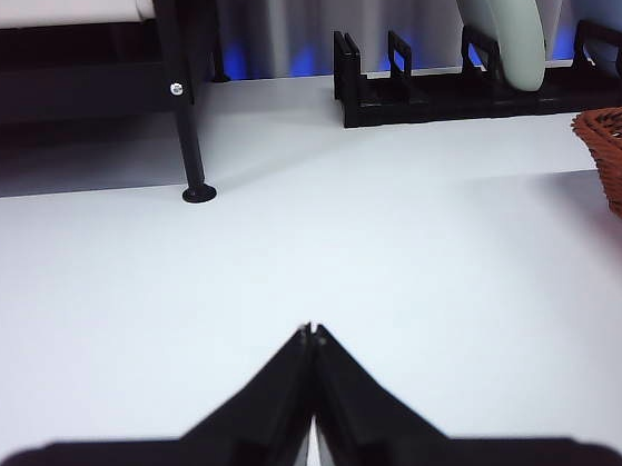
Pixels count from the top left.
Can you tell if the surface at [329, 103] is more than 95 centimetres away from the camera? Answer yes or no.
No
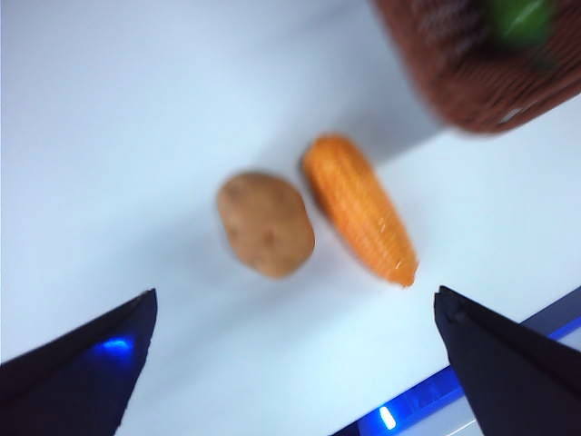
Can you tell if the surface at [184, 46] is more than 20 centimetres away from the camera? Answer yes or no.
Yes
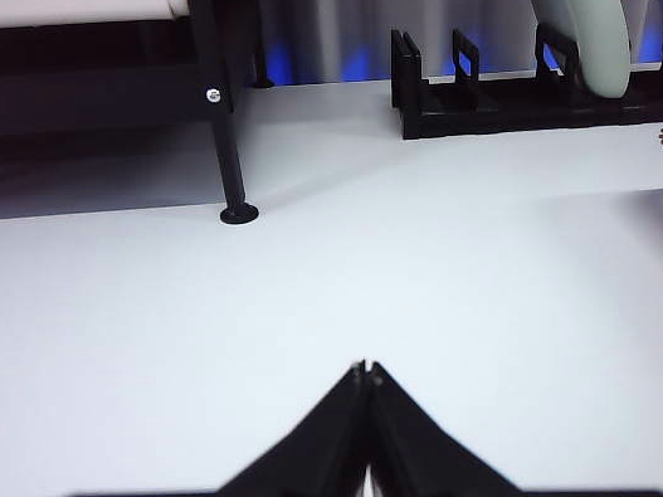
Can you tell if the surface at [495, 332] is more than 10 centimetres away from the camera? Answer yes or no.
Yes
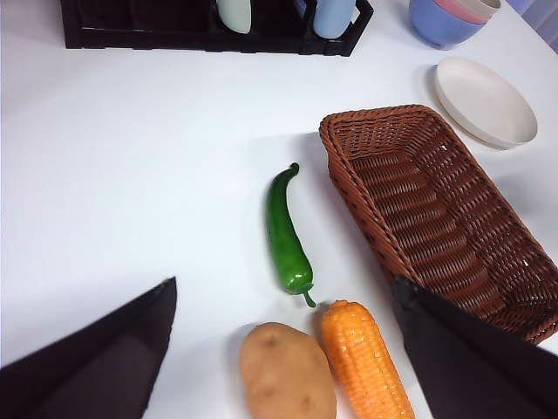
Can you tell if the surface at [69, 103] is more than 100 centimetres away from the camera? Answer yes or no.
No
